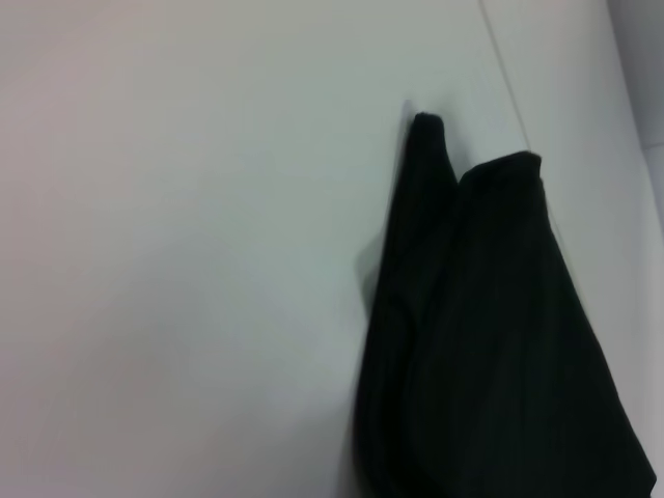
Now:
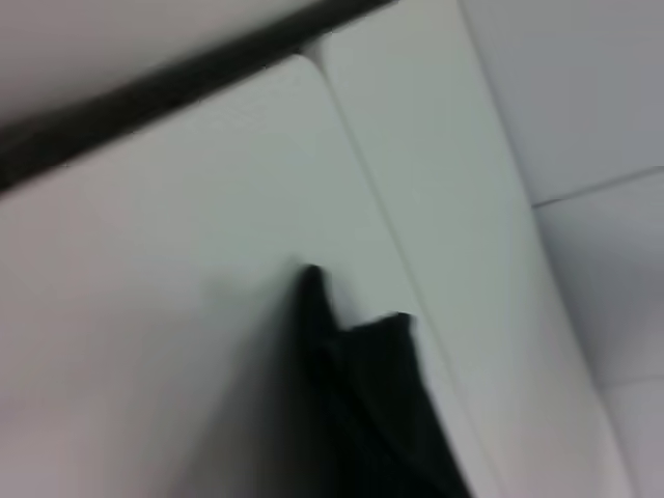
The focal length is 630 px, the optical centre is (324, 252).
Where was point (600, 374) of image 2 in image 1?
[642, 130]
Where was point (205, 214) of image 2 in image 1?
out of view
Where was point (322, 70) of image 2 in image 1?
out of view
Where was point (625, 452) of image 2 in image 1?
[658, 215]
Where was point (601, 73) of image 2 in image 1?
out of view
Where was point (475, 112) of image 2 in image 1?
out of view
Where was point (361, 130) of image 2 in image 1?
out of view
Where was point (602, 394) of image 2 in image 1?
[641, 153]
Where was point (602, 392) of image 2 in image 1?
[642, 151]
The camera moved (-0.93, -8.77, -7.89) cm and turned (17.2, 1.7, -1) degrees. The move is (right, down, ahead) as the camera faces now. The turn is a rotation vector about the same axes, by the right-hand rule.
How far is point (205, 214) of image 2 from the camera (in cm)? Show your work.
Same point in image 1: out of view, so can't triangulate
Estimated depth ≈ 26.8 cm
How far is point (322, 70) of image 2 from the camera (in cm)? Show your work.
Same point in image 1: out of view, so can't triangulate
Estimated depth ≈ 42.8 cm
